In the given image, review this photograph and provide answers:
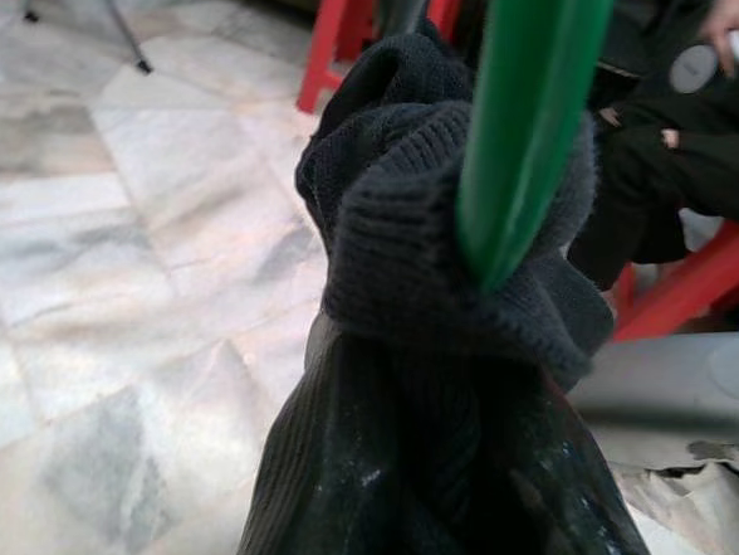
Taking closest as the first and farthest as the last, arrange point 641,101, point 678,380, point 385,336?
point 385,336
point 678,380
point 641,101

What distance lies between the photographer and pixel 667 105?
907 millimetres

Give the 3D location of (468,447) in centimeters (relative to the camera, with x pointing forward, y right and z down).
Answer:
(6.0, 1.2, 2.0)

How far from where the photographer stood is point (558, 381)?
0.067 metres

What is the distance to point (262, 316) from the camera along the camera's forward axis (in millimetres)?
1006

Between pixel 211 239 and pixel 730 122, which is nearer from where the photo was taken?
pixel 730 122

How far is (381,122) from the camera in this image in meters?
0.089

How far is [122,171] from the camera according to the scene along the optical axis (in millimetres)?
1147

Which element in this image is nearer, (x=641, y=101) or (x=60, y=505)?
(x=60, y=505)

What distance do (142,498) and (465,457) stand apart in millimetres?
862

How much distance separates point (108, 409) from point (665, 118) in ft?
3.560

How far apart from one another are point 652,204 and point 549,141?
931 millimetres

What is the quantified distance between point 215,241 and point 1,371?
0.438 m

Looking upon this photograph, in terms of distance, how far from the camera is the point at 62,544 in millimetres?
725

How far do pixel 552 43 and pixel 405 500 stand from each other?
5.5cm

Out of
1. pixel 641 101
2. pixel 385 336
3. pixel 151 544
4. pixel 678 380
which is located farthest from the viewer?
pixel 641 101

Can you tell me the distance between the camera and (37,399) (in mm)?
827

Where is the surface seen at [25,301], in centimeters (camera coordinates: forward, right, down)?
(91.9, -61.7, 4.3)

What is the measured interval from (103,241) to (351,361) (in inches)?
43.54

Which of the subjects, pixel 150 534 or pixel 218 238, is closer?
pixel 150 534

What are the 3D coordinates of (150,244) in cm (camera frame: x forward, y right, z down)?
(104.6, -44.7, -6.6)

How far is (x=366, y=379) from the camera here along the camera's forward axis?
0.060 meters

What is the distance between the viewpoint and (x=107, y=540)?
0.738 metres
